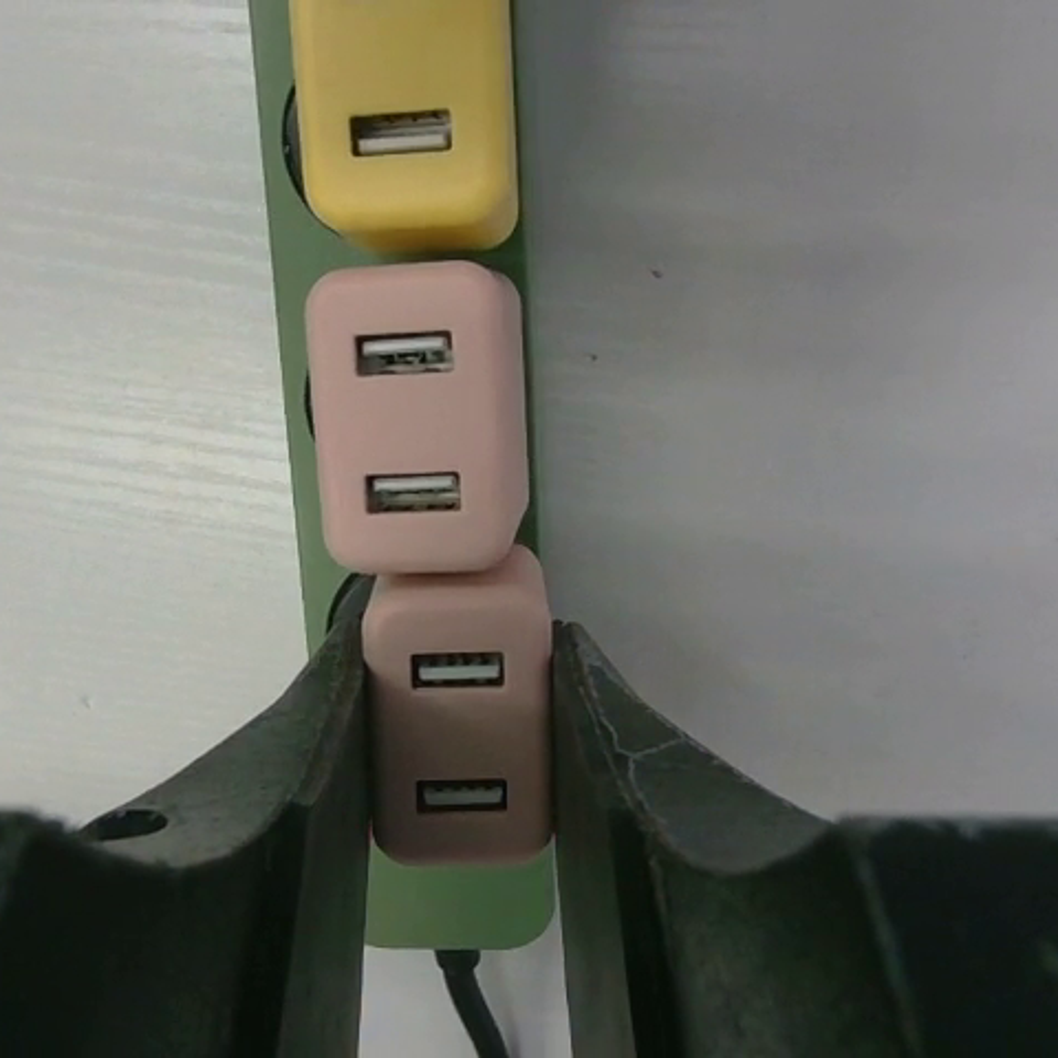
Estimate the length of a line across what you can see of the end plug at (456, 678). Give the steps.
True size ≈ 3.9 cm
Edges: (454, 575), (462, 862)
Apparent size = √((462 − 454)² + (862 − 575)²) = 287 px
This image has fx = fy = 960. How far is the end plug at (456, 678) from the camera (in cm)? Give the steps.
Distance from the camera = focal length × true size ÷ apparent size = 960 × 3.9 ÷ 287 = 13.0 cm
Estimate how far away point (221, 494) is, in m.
0.211
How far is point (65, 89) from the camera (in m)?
0.193
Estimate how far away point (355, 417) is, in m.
0.121
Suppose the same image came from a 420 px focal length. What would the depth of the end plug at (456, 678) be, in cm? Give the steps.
Distance from the camera = focal length × true size ÷ apparent size = 420 × 3.9 ÷ 287 = 5.7 cm
